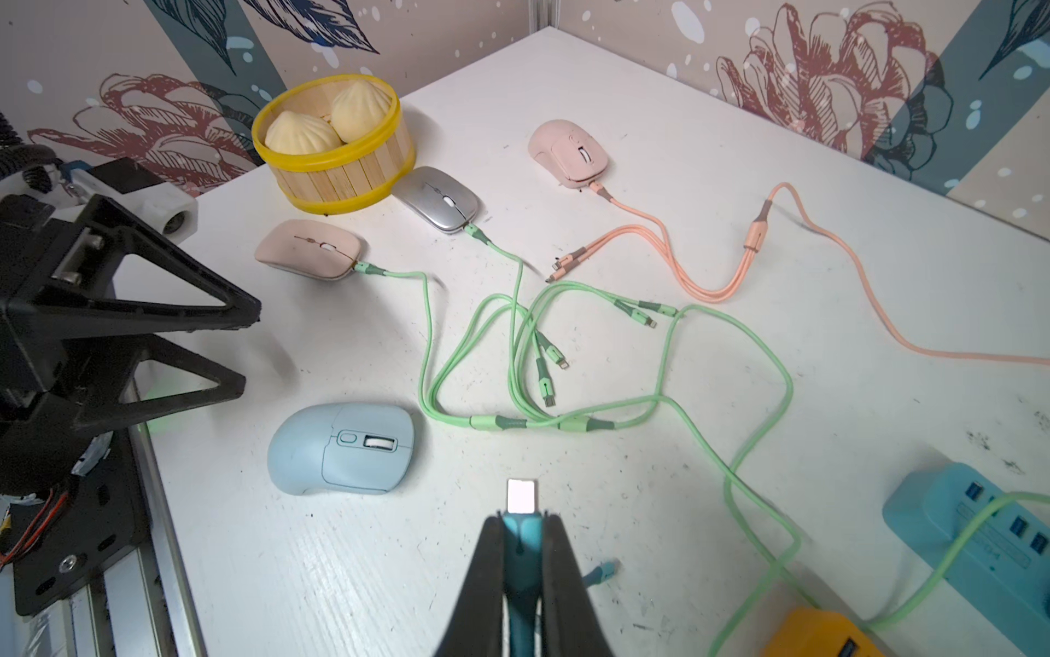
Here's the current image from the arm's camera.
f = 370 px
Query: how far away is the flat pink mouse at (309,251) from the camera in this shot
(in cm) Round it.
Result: 36
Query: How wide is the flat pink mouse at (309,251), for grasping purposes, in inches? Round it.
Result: 2
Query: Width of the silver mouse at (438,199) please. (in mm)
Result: 56
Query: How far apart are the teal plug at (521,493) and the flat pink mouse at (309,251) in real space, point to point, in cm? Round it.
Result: 36
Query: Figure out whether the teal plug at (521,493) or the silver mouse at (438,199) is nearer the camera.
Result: teal plug
